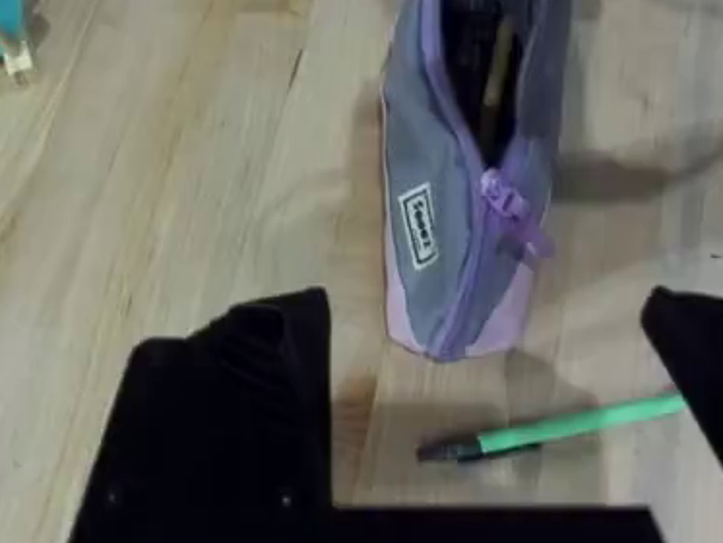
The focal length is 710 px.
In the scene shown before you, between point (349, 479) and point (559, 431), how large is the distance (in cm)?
11.2

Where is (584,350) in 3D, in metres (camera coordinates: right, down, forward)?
(0.121, 0.043, 0.391)

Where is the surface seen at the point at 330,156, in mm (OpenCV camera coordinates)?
(-19, -69, 420)

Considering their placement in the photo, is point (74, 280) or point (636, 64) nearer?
point (74, 280)

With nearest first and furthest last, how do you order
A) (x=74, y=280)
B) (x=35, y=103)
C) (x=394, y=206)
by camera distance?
1. (x=394, y=206)
2. (x=74, y=280)
3. (x=35, y=103)

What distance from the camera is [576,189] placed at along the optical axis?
1.363 feet

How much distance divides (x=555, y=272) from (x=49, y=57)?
0.337m

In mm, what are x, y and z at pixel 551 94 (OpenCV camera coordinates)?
(90, -85, 339)

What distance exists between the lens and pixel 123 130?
1.390 feet

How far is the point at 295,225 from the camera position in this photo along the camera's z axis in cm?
40.9

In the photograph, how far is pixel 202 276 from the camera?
1.313ft

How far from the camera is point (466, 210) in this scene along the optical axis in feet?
1.038

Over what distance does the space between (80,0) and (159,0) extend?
0.172 ft

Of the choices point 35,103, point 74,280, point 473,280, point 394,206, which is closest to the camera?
point 473,280

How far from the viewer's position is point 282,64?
436mm

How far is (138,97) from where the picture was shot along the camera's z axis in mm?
430

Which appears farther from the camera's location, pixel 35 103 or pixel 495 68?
pixel 35 103

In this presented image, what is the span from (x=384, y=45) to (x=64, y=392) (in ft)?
0.916

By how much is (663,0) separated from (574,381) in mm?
248

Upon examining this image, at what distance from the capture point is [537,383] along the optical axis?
0.386m

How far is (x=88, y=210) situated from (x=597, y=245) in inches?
11.67

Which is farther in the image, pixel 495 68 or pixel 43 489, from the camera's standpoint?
pixel 495 68

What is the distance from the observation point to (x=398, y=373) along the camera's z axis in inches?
15.23
